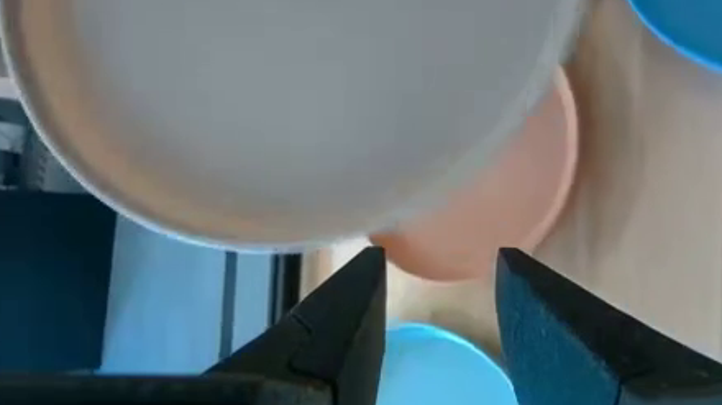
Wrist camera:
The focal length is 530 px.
In this image, the depth of the spot at (263, 68) is roughly 19.0 cm.
The vector from the spot at (340, 282) to the peach plate @ (507, 192) has a length of 27.7 cm.
Going straight from the spot at (324, 118) to the spot at (92, 79) covers 8.8 cm.
The real-world distance between the spot at (97, 284) and the spot at (137, 317) is approximately 32.5 cm.
From where the picture was taken, the spot at (340, 282) is about 8.7 cm away.
